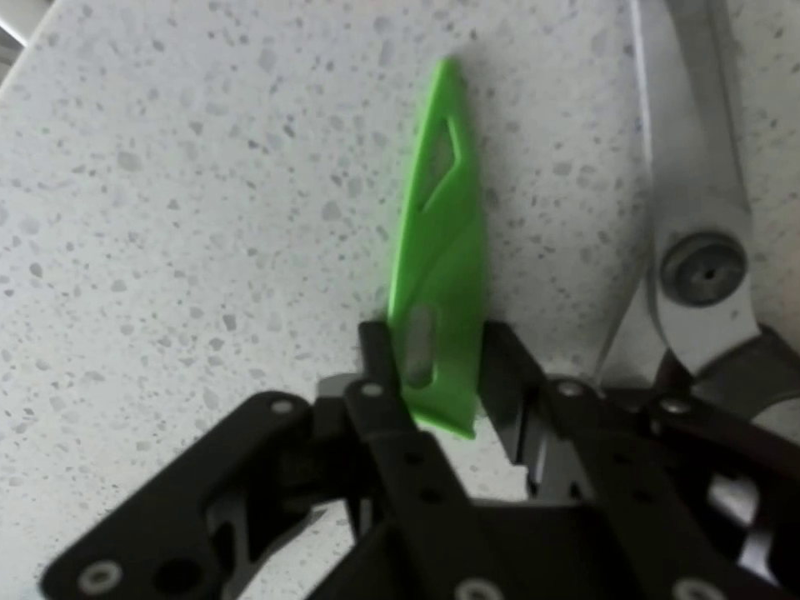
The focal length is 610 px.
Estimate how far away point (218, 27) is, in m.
0.133
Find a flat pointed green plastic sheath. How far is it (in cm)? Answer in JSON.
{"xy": [449, 233], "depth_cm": 15.1}
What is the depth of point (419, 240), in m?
0.151
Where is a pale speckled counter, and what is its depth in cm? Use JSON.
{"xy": [157, 251], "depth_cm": 15.9}
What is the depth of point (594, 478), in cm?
9.2
